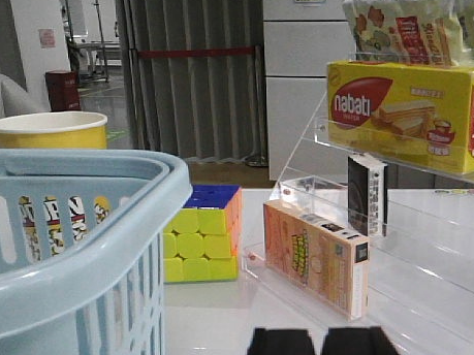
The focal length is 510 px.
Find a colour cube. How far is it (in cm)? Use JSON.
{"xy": [202, 235], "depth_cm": 56.0}
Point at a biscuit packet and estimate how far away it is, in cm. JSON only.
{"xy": [405, 28], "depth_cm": 51.2}
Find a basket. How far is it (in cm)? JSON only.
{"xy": [74, 332], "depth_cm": 22.8}
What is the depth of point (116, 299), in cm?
28.5
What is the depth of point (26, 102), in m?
1.65
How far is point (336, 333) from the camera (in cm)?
11.0
